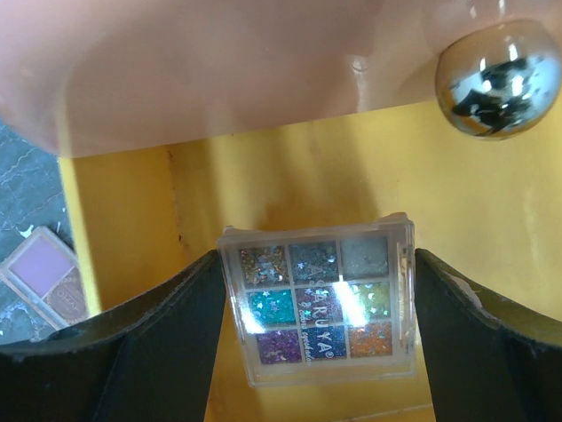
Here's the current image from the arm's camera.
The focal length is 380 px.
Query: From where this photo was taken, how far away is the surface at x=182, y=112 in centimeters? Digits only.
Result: 8.9
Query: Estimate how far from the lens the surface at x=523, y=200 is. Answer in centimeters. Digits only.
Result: 17.5
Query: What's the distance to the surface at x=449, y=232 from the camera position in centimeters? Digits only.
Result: 17.8
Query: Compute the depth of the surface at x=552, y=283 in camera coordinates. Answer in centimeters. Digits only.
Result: 17.5
